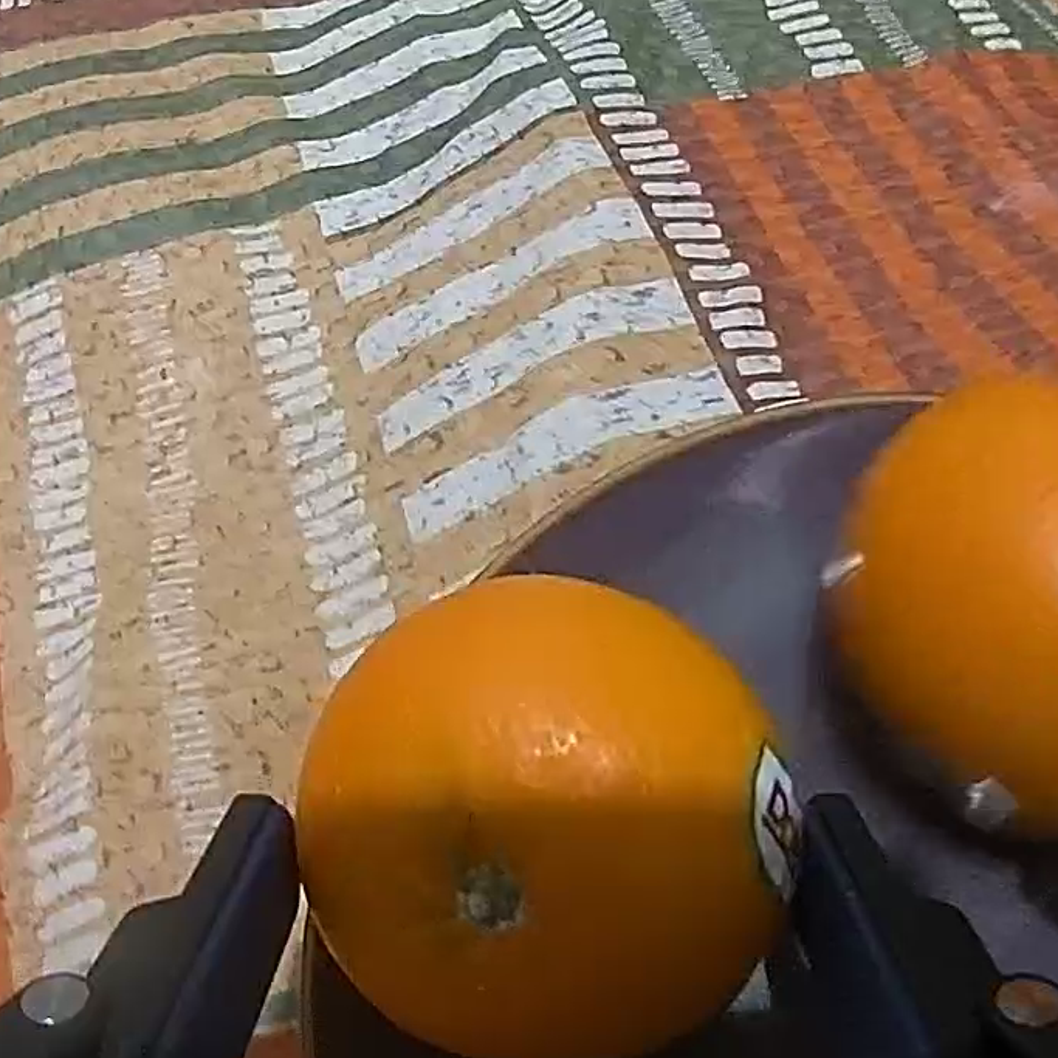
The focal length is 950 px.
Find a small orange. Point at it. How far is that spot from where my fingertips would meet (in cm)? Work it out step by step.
Where the fingertips would meet: at (547, 817), depth: about 13.1 cm
Small orange: at (547, 831), depth: about 9.4 cm
Forward = object depth - fingertip depth = 9.4 - 13.1 = -3.7 cm
Right of the fingertips: about 0.0 cm
Down from the fingertips: about -0.8 cm
Distance = sqrt(forward^2 + right^2 + down^2) = sqrt((-3.7)^2 + 0.0^2 + (-0.8)^2) = 3.8 cm
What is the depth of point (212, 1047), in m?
0.078
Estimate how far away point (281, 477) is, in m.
0.209
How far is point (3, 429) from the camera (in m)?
0.208
